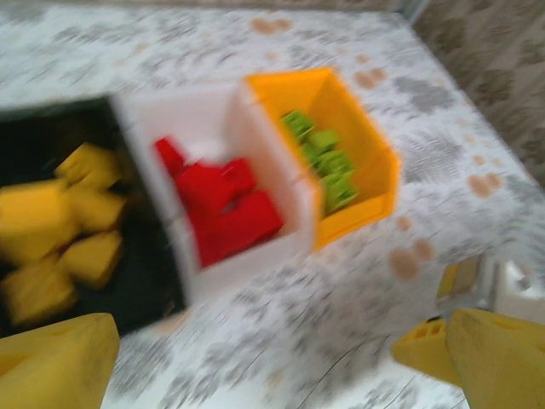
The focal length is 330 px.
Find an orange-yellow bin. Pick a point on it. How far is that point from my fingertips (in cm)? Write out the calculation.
Where the fingertips would meet: pixel (281, 326), depth ≈ 9.4 cm
Orange-yellow bin: pixel (311, 91), depth ≈ 39.3 cm
Ahead = object depth - fingertip depth = 39.3 - 9.4 = 29.9 cm
Right of the fingertips ≈ 4.1 cm
Down from the fingertips ≈ -16.9 cm
Straight-line distance = √(ahead² + right² + down²) = √(29.9² + 4.1² + (-16.9)²) = 34.6 cm
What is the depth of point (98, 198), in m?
0.271
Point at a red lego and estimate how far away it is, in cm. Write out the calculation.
Position in the image: (237, 170)
Edge pixels: (230, 161), (251, 191)
Apparent span = √((251 - 230)² + (191 - 161)²) = 37 px
Physical span ≈ 3.6 cm
Depth = focal length · physical span / apparent span = 330 · 3.6 / 37 = 32.1 cm
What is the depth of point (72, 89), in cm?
35.3
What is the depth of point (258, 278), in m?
0.319
